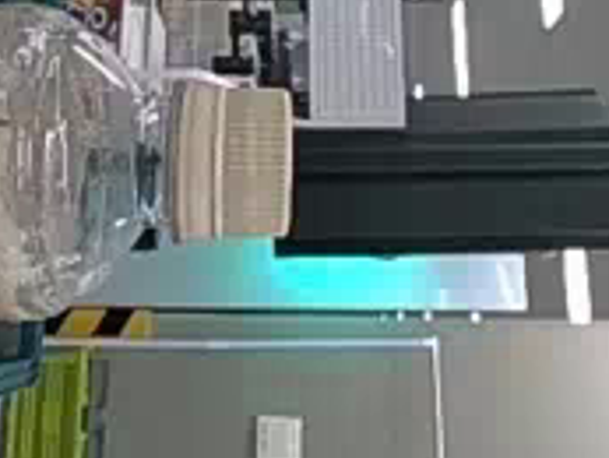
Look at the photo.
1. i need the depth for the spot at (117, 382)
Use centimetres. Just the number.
223.2
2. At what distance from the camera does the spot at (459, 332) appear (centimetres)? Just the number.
223.2
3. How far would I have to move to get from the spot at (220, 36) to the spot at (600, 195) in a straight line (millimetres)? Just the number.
7651
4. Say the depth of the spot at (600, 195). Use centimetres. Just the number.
159.5
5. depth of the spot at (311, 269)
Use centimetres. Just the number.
229.1
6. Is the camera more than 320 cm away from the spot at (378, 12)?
nope
